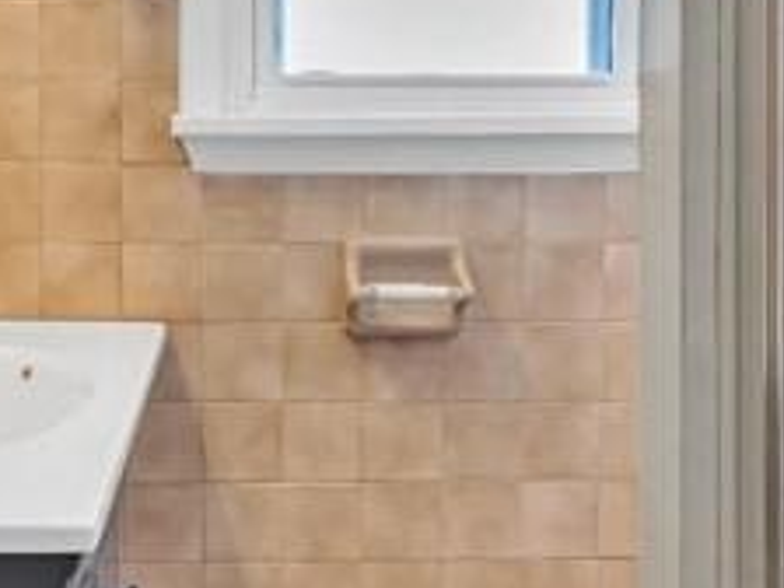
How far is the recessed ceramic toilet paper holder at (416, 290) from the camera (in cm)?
197.4
